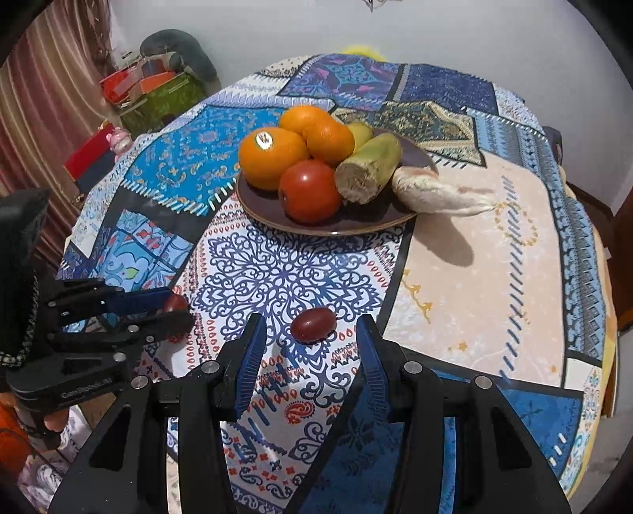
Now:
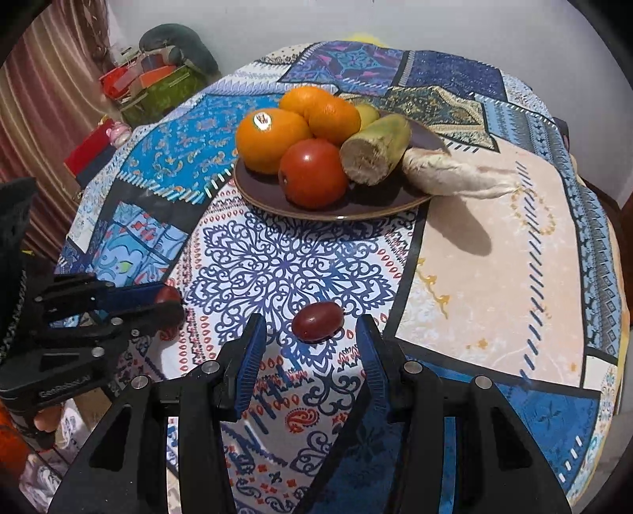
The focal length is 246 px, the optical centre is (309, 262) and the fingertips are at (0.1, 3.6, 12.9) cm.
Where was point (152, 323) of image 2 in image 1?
[164, 329]
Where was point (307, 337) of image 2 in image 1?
[304, 339]
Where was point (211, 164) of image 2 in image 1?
[214, 177]
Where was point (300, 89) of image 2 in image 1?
[298, 107]
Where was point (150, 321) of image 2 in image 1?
[162, 327]
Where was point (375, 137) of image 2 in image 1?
[366, 161]
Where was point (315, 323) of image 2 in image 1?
[311, 327]
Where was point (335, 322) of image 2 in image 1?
[328, 325]
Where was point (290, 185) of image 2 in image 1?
[289, 203]
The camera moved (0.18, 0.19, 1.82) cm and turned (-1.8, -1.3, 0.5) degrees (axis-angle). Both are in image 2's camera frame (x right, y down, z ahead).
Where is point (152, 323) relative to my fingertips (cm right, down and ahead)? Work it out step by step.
Same point in image 1: (164, 329)
Lens distortion: too large to triangulate
Depth ≈ 12.2 cm
Right of the camera ≈ -9.4 cm
Down from the camera ≈ 3.7 cm
From the fingertips = (right, down, depth) − fingertips = (-9.4, 3.7, 12.2) − (0.1, 3.6, 12.9) = (-9.5, 0.1, -0.7) cm
Between the fingers? no
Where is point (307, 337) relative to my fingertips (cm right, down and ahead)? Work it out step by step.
Same point in image 1: (304, 339)
Lens distortion: small
Without the rotation = (304, 339) rotated by (1.8, 1.3, -0.5) degrees = (310, 331)
Parallax in y = 331 − 337 = -6 px, too small to triangulate
Depth ≈ 12.5 cm
Right of the camera ≈ -0.1 cm
Down from the camera ≈ 4.0 cm
From the fingertips = (right, down, depth) − fingertips = (-0.1, 4.0, 12.5) − (0.1, 3.6, 12.9) = (-0.2, 0.4, -0.4) cm
Between the fingers? yes
